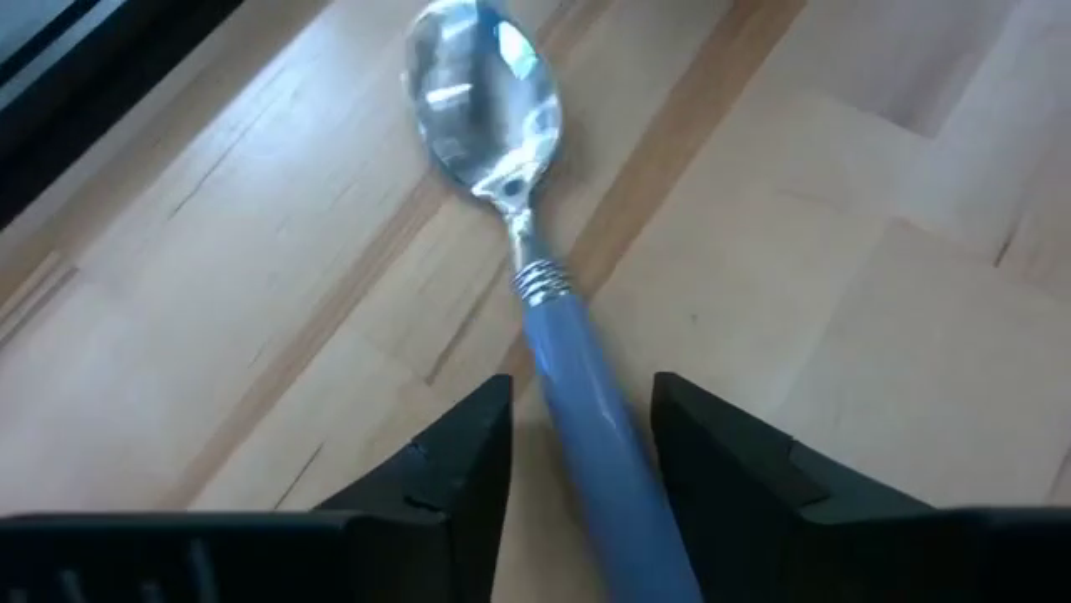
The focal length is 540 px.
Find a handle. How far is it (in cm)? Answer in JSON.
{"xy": [638, 543], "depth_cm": 8.8}
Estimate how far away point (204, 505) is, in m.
0.11
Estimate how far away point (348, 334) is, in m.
0.12
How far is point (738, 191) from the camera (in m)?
0.12
